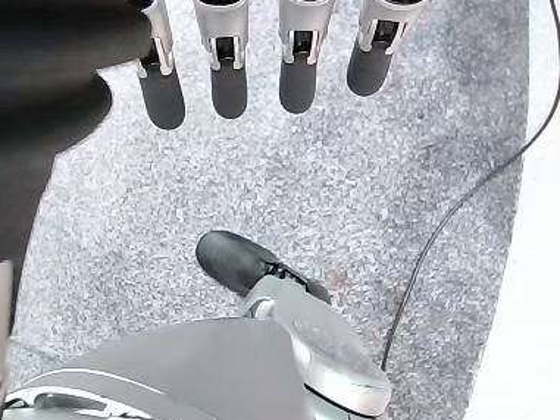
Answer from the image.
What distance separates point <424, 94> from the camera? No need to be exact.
28 inches

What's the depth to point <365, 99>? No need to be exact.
28 inches

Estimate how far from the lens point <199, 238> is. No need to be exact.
26 inches

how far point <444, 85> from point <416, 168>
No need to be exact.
6 inches

